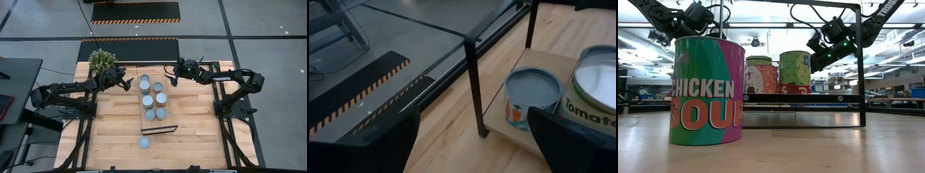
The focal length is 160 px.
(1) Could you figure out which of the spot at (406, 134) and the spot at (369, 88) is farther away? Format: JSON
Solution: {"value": "spot at (369, 88)"}
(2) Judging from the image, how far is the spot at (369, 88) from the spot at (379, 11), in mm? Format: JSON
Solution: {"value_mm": 2546}
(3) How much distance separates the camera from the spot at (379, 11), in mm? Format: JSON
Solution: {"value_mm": 3398}
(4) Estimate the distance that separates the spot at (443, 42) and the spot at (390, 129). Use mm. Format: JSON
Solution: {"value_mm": 2162}
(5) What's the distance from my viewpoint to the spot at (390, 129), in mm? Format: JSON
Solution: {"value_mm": 69}
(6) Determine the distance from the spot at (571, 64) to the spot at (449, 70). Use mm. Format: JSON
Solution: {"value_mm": 239}
